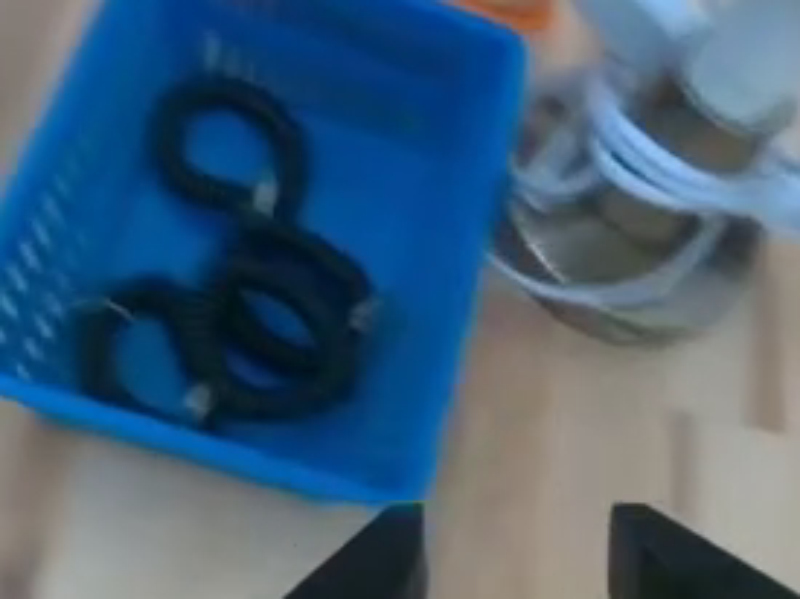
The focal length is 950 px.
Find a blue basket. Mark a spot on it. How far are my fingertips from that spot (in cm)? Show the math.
Where the fingertips would meet: at (530, 546), depth ~ 11.0 cm
Blue basket: at (30, 286), depth ~ 23.6 cm
Forward = object depth - fingertip depth = 23.6 - 11.0 = 12.6 cm
Right of the fingertips ~ -11.3 cm
Down from the fingertips ~ -4.3 cm
Distance = sqrt(forward**2 + right**2 + down**2) = sqrt(12.6**2 + (-11.3)**2 + (-4.3)**2) = 17.5 cm
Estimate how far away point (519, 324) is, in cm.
31.3
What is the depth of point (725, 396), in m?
0.33
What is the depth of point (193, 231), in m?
0.29
